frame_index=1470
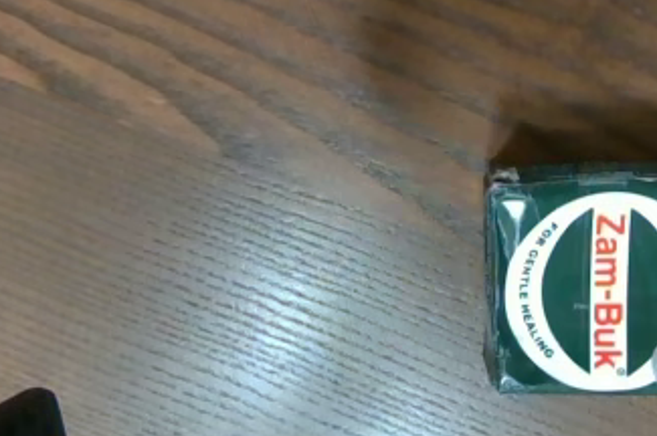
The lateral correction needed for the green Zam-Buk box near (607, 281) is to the right.
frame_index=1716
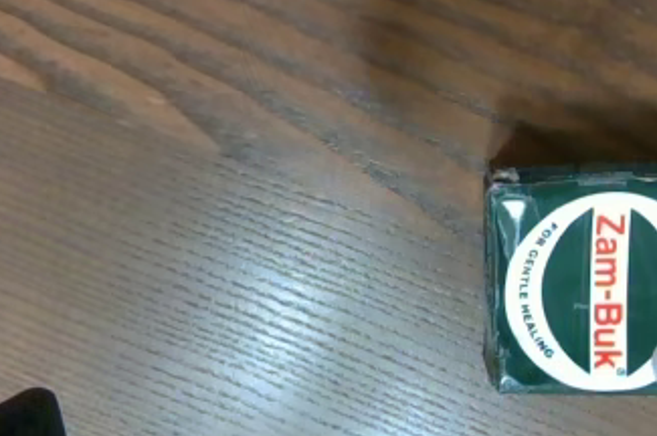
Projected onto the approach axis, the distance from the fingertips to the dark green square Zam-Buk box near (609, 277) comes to 7.6 centimeters.
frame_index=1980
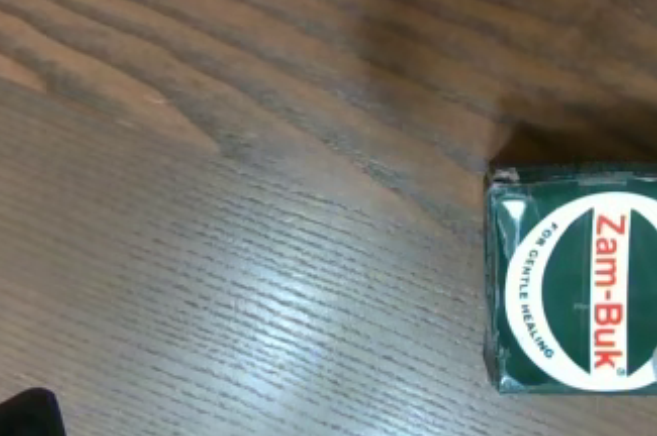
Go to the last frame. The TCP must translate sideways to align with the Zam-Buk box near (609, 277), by 6.3 centimeters to the right.
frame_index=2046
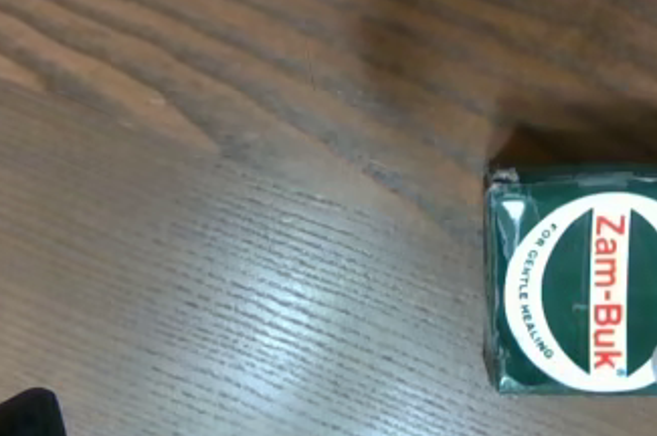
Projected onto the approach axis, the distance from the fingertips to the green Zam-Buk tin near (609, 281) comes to 7.6 centimeters.
